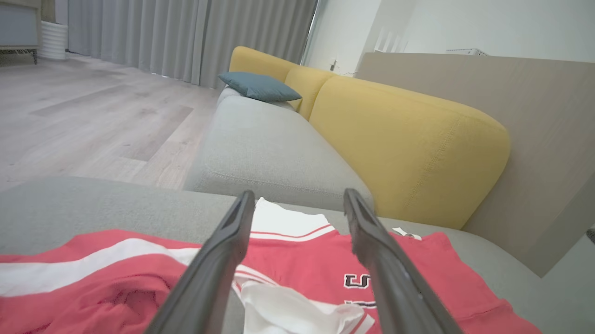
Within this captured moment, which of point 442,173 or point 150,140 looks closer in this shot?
point 442,173

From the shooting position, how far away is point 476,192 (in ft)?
2.279

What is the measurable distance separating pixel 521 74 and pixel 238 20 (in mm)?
3361

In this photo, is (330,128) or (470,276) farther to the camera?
(330,128)

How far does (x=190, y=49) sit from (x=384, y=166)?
133.57 inches

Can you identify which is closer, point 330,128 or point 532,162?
point 532,162

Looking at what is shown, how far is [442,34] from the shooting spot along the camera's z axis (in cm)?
136.1

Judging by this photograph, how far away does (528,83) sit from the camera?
68.7 centimetres

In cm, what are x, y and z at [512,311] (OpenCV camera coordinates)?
(32.9, 20.8, 32.9)

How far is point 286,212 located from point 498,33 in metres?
1.395

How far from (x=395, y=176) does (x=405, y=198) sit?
0.258 ft

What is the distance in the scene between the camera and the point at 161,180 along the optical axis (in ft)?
3.342

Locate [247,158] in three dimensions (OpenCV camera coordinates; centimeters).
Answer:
(-13.9, -5.3, 63.6)

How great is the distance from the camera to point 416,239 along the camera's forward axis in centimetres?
45.2

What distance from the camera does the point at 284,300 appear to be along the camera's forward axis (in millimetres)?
213

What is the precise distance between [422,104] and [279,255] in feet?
2.240

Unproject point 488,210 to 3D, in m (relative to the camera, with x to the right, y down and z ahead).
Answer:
(0.634, 0.111, 0.737)

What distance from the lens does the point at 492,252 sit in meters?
0.551

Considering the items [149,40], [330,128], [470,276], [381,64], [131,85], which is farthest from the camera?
[149,40]

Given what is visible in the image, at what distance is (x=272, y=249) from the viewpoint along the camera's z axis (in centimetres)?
31.6

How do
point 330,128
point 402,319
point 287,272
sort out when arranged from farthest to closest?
1. point 330,128
2. point 287,272
3. point 402,319

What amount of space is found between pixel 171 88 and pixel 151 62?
86.4 cm

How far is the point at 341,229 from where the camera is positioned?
1.403 ft
